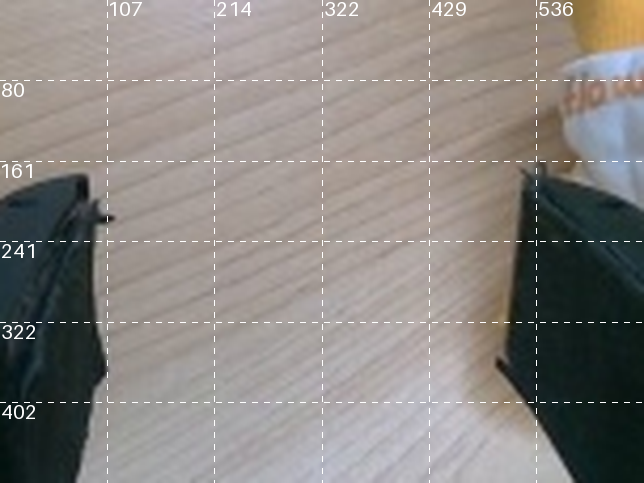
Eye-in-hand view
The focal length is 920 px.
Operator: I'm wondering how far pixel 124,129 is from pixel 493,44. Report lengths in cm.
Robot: 11 cm.
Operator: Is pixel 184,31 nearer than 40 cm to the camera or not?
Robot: Yes.
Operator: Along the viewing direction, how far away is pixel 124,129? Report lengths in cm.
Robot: 23 cm.
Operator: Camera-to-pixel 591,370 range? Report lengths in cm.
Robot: 9 cm.
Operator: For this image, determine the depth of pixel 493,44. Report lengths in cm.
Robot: 27 cm.
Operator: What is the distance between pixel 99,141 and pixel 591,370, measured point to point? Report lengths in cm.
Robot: 17 cm.
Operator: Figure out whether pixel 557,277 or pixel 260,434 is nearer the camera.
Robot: Pixel 557,277.
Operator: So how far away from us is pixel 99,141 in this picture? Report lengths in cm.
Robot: 23 cm.
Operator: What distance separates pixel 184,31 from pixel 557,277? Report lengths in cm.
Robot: 18 cm.
